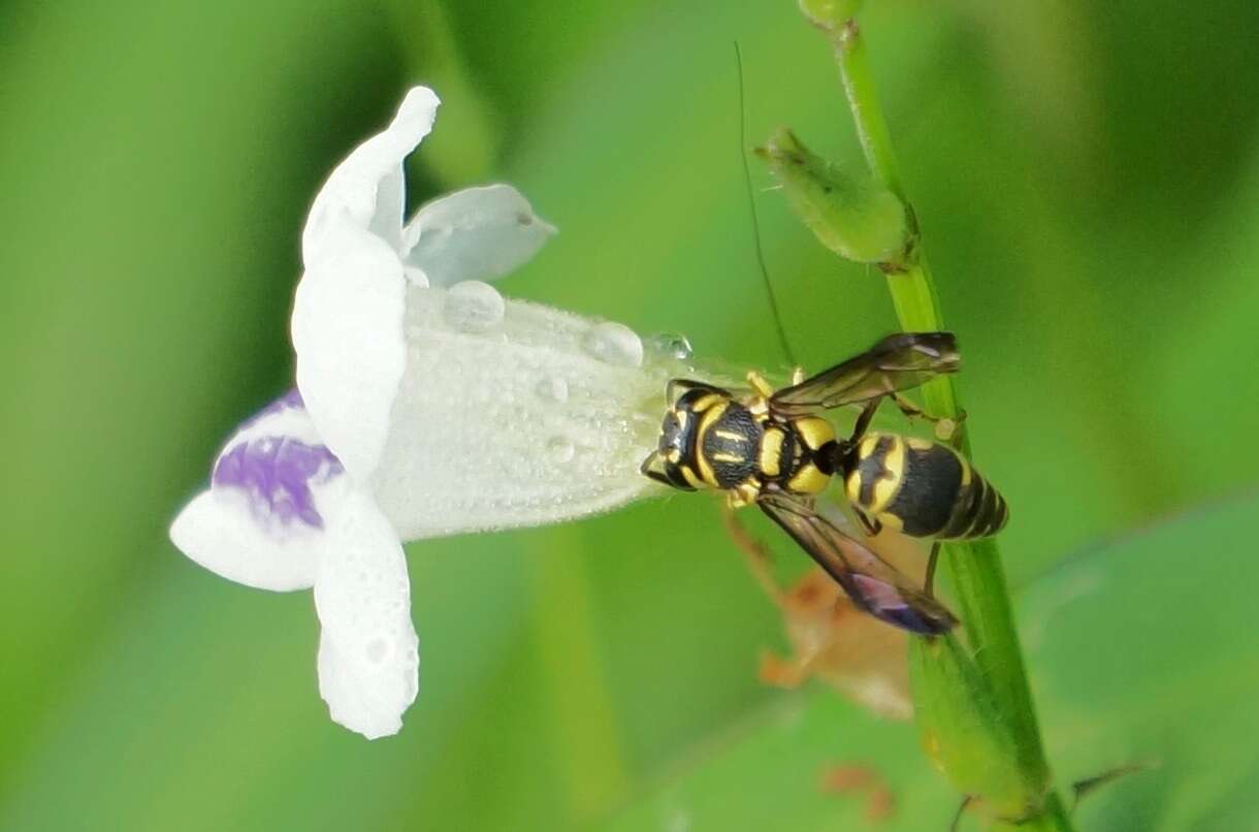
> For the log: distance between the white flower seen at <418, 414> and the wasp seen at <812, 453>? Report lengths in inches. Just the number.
0.4
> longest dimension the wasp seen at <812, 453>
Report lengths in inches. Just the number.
0.4
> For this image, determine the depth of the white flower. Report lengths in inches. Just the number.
2.4
